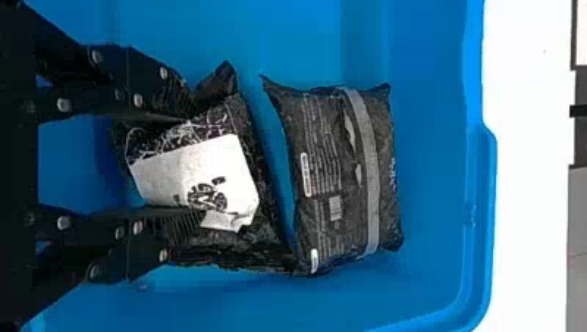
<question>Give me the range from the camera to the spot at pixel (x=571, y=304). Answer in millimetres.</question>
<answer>1369 millimetres.</answer>
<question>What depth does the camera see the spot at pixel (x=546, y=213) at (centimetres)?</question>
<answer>28.3 centimetres.</answer>
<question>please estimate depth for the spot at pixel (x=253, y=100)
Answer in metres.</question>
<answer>0.219 metres.</answer>
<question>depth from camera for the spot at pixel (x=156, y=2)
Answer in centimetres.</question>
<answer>20.1 centimetres.</answer>
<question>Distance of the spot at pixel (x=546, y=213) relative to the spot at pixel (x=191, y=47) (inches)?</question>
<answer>13.0 inches.</answer>
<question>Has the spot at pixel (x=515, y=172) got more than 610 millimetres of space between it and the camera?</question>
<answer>No.</answer>
